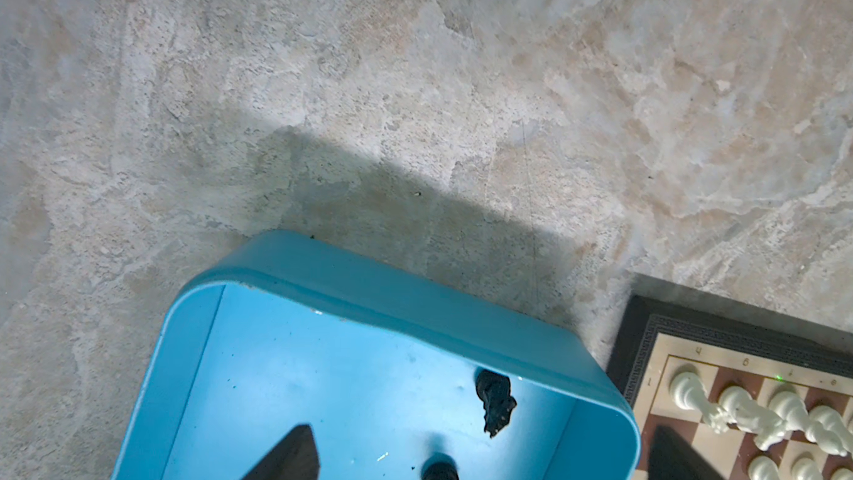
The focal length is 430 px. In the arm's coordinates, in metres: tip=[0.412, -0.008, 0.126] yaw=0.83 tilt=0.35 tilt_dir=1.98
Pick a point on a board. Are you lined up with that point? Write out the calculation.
Board: pixel (673, 337)
Going straight down, the gripper lands at: (444, 286)
Gap right in the picture ≈ 0.117 m
Gap up in the picture ≈ -0.031 m
Picture right, in the arm's axes = (cos(yaw), sin(yaw)) = (cos(0.83), sin(0.83)) = (0.675, 0.738)
Picture up, in the arm's axes = (-sin(yaw), cos(yaw)) = (-0.738, 0.675)
Move = gap right * picture right + gap up * picture up = 0.117 * (0.675, 0.738) + (-0.031) * (-0.738, 0.675) = (0.102, 0.065) m
Goal = tip + move = (0.412, -0.008) + (0.102, 0.065) = (0.514, 0.057) m
Distance to move = sqrt(0.102^2 + 0.065^2) = 0.121 m
Lined up (within 0.02 m)? 0.121 >= 0.02, so no
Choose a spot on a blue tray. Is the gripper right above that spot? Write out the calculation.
Blue tray: pixel (304, 335)
Going straight down, the gripper lands at: (444, 286)
Gap right in the picture ≈ -0.065 m
Gap up in the picture ≈ -0.022 m
Picture right, in the arm's axes = (cos(yaw), sin(yaw)) = (cos(0.83), sin(0.83)) = (0.675, 0.738)
Picture up, in the arm's axes = (-sin(yaw), cos(yaw)) = (-0.738, 0.675)
Move = gap right * picture right + gap up * picture up = -0.065 * (0.675, 0.738) + (-0.022) * (-0.738, 0.675) = (-0.028, -0.063) m
Goal = tip + move = (0.412, -0.008) + (-0.028, -0.063) = (0.384, -0.071) m
Distance to move = sqrt((-0.028)^2 + (-0.063)^2) = 0.069 m
Lined up (within 0.02 m)? 0.069 >= 0.02, so no
